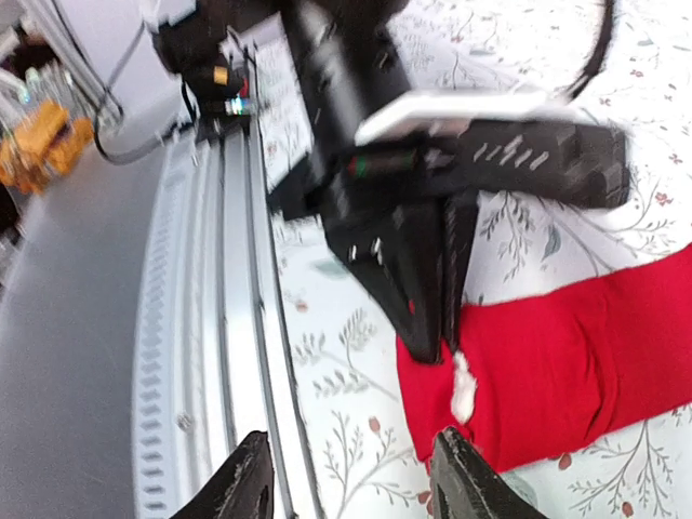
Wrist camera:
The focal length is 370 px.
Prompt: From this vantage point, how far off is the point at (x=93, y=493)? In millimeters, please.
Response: 187 millimeters

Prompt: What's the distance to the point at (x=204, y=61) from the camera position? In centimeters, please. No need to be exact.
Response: 36 centimeters

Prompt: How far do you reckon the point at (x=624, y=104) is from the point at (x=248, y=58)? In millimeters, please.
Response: 526 millimeters

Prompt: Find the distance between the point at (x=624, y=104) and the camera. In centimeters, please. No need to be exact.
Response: 24 centimeters

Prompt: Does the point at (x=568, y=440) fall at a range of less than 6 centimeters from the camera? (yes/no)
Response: no

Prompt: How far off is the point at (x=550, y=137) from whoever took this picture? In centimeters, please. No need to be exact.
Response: 8 centimeters

